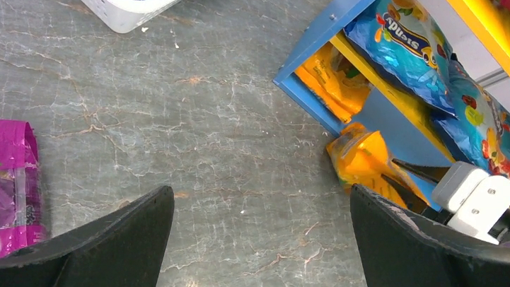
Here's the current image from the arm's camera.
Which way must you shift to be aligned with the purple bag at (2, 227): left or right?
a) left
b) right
a
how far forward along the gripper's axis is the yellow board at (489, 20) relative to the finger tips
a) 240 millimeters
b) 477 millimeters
a
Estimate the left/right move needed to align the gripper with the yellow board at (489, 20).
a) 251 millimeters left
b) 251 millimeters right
b
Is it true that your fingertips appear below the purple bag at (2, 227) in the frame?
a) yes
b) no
b
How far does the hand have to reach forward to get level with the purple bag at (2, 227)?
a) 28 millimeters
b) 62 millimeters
a
